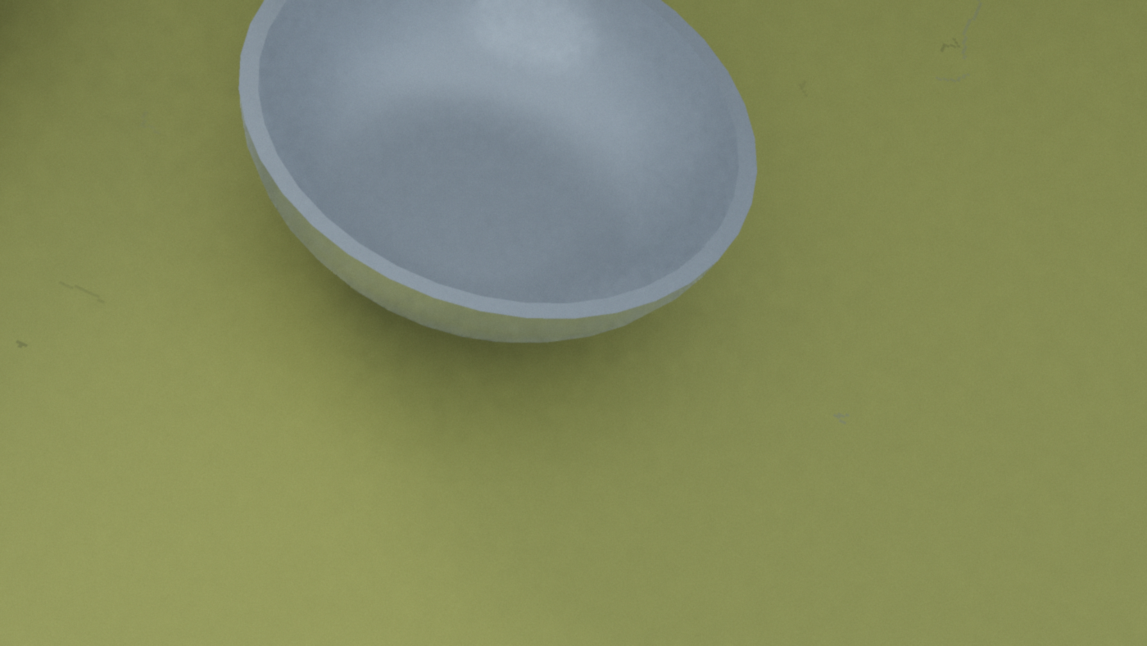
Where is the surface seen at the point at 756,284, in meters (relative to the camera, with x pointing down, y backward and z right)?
(-0.006, -0.630, 0.030)

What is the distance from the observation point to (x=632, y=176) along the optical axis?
2.062 ft

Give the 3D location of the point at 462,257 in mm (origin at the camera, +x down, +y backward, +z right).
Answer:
(-10, -612, -18)

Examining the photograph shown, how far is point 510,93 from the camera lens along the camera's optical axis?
0.636 meters

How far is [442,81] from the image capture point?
634 millimetres

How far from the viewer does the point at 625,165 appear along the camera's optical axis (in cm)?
63.0

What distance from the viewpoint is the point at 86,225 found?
1.974 feet

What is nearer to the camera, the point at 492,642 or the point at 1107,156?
the point at 492,642

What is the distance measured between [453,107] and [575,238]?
0.105ft

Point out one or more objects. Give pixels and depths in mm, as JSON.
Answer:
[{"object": "bowl", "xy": [500, 156], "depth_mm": 628}]

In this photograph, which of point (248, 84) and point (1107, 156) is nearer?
point (248, 84)

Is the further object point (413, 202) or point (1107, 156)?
point (1107, 156)

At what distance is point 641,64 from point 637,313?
0.195 feet

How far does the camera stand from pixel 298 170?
609 millimetres

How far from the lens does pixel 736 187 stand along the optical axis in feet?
1.992

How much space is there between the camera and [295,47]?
2.020 feet

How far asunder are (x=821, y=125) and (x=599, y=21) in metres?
0.047

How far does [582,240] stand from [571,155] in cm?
1.8
